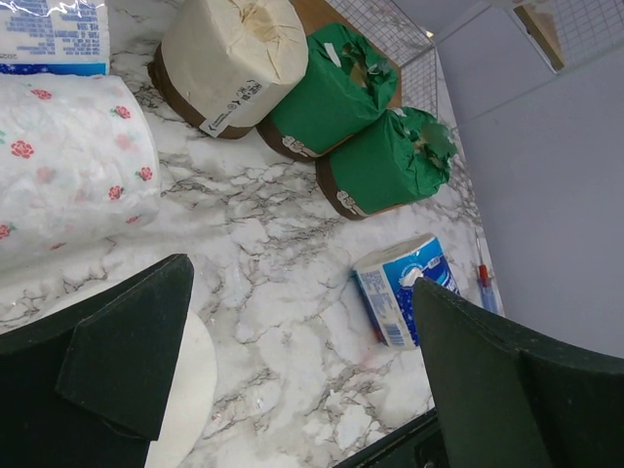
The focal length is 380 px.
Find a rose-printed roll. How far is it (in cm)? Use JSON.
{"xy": [81, 177], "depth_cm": 22.0}
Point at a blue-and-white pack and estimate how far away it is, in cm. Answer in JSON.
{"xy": [386, 273], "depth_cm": 43.3}
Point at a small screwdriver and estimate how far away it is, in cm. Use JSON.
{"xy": [488, 297], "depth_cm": 70.5}
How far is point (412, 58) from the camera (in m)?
0.758
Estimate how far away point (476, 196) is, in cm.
81.9
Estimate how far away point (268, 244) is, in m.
0.421
